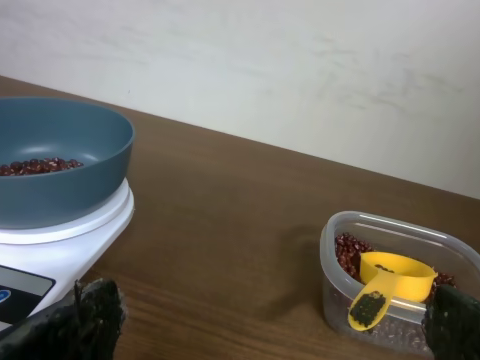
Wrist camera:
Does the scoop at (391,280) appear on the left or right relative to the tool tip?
right
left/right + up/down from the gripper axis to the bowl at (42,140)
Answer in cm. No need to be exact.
left 26, then down 4
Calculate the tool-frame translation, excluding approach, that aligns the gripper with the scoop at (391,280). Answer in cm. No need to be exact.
right 9, then down 11
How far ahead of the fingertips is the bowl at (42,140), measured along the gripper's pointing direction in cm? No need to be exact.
27
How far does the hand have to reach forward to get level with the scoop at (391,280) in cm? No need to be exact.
13
